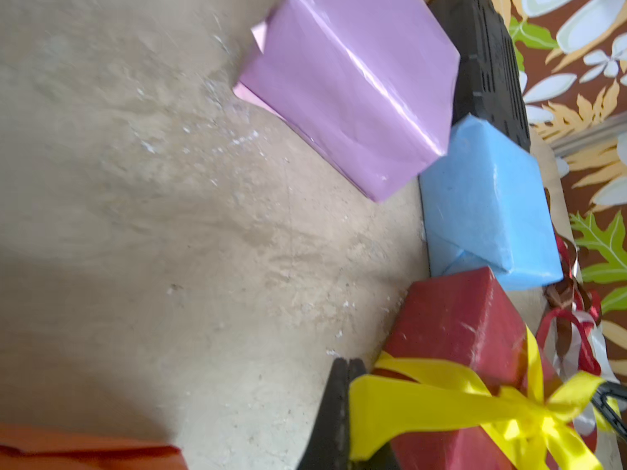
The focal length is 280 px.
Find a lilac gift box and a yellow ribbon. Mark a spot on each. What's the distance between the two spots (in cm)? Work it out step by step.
Lilac gift box: at (350, 67), depth ≈ 16.1 cm
Yellow ribbon: at (525, 416), depth ≈ 16.1 cm
Offset in the image plane ≈ 21.3 cm
Depth offset = 16.1 - 16.1 = 0.0 cm
Straight-line distance = sqrt(offset in the image plane^2 + depth offset^2) = sqrt(21.3^2 + 0.0^2) = 21.3 cm
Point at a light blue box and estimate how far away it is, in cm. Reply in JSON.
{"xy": [484, 199], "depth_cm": 24.4}
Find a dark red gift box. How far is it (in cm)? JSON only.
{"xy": [459, 322], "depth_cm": 18.8}
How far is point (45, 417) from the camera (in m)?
0.11
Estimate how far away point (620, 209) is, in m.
0.64
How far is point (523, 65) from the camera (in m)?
0.55
